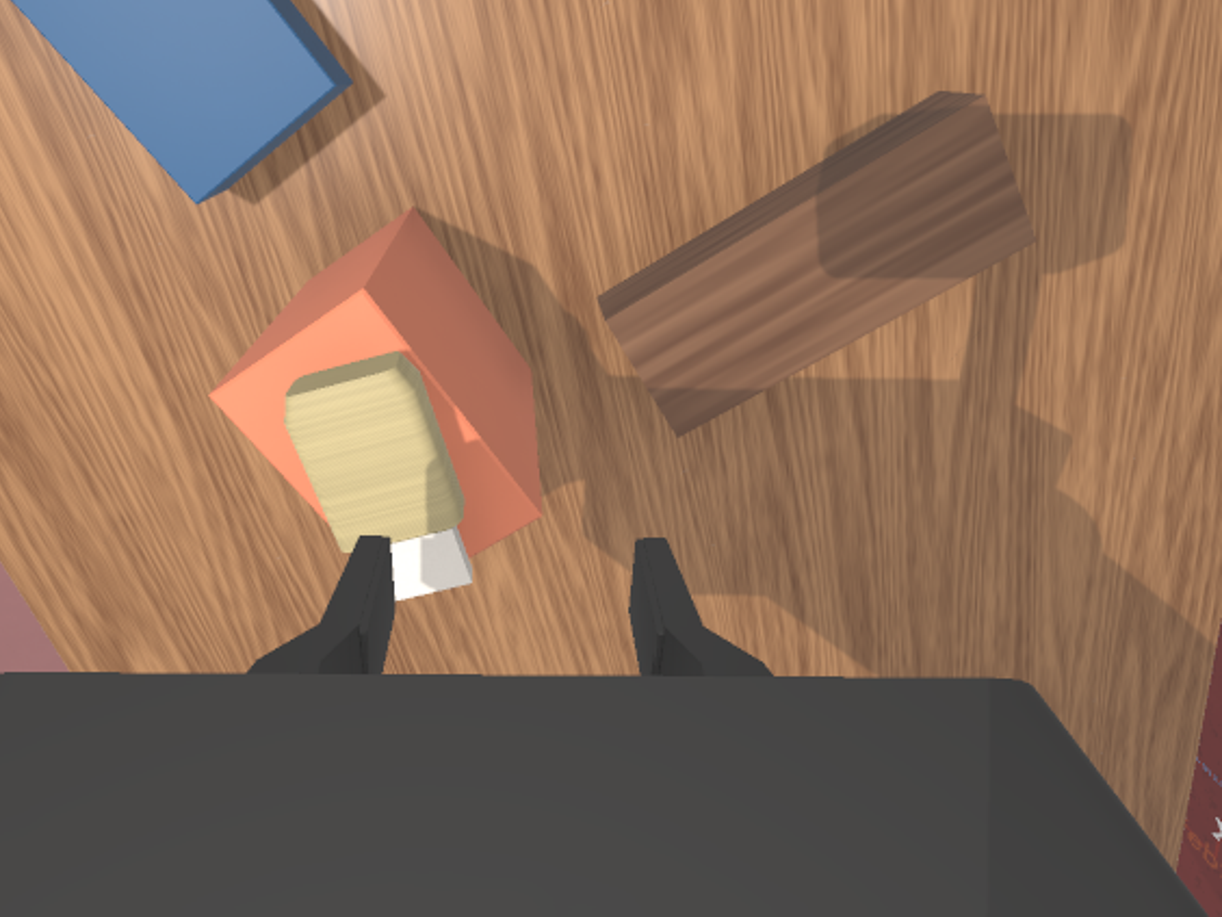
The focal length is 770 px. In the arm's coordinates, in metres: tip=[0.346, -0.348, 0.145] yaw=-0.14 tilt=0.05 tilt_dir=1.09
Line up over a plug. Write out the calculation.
Plug: at (382, 467)
Spot straight below the gripper: (509, 315)
Gap right in the image ≈ -0.029 m
Gap up in the image ≈ 0.002 m
Image right, in the arm's axes = (cos(yaw), sin(yaw)) = (cos(-0.14), sin(-0.14)) = (0.990, -0.140)
Image up, in the arm's axes = (-sin(yaw), cos(yaw)) = (0.140, 0.990)
Move = gap right × image right + gap up × image up = -0.029 × (0.990, -0.140) + 0.002 × (0.140, 0.990) = (-0.028, 0.006) m
Target = tip + move = (0.346, -0.348) + (-0.028, 0.006) = (0.318, -0.342) m
Length of the move = √((-0.028)² + 0.006²) = 0.029 m
Lined up to begin with (within 0.02 m)? 0.029 ≥ 0.02, so no
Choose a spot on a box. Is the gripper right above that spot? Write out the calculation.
Box: at (434, 339)
Spot straight below the gripper: (509, 315)
Gap right in the image ≈ -0.020 m
Gap up in the image ≈ 0.019 m, ignoring height (the point only appears below the landing spot because of the viewpoint)
Image right, in the arm's axes = (cos(yaw), sin(yaw)) = (cos(-0.14), sin(-0.14)) = (0.990, -0.140)
Image up, in the arm's axes = (-sin(yaw), cos(yaw)) = (0.140, 0.990)
Move = gap right × image right + gap up × image up = -0.020 × (0.990, -0.140) + 0.019 × (0.140, 0.990) = (-0.017, 0.022) m
Target = tip + move = (0.346, -0.348) + (-0.017, 0.022) = (0.329, -0.326) m
Length of the move = √((-0.017)² + 0.022²) = 0.028 m
Lined up (within 0.02 m)? 0.028 ≥ 0.02, so no
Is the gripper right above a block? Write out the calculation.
Block: at (822, 261)
Spot straight below the gripper: (509, 315)
Gap right in the image ≈ 0.099 m
Gap up in the image ≈ 0.028 m
Image right, in the arm's axes = (cos(yaw), sin(yaw)) = (cos(-0.14), sin(-0.14)) = (0.990, -0.140)
Image up, in the arm's axes = (-sin(yaw), cos(yaw)) = (0.140, 0.990)
Move = gap right × image right + gap up × image up = 0.099 × (0.990, -0.140) + 0.028 × (0.140, 0.990) = (0.102, 0.014) m
Target = tip + move = (0.346, -0.348) + (0.102, 0.014) = (0.448, -0.334) m
Length of the move = √(0.102² + 0.014²) = 0.103 m
Lined up (within 0.02 m)? 0.103 ≥ 0.02, so no
